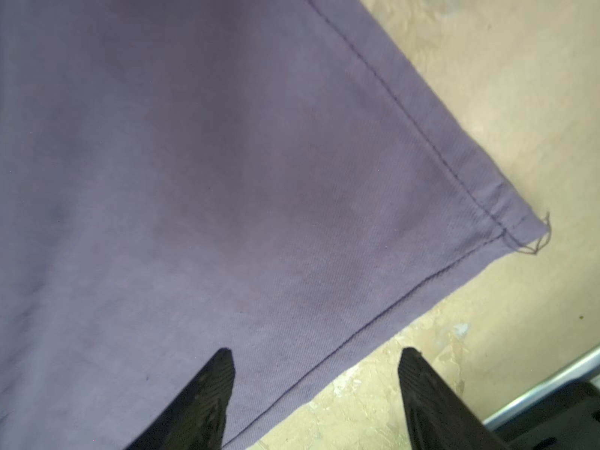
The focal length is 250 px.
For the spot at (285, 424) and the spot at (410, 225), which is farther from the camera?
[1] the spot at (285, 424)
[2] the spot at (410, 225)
[1]

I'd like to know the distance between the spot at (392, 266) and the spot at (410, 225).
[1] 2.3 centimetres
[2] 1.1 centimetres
[1]

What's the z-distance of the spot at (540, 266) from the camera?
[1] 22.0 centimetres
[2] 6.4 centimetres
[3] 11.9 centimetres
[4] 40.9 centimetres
[3]

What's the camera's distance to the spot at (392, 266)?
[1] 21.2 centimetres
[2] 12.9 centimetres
[2]

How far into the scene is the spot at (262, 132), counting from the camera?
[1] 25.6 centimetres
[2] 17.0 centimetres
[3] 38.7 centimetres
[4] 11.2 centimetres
[4]

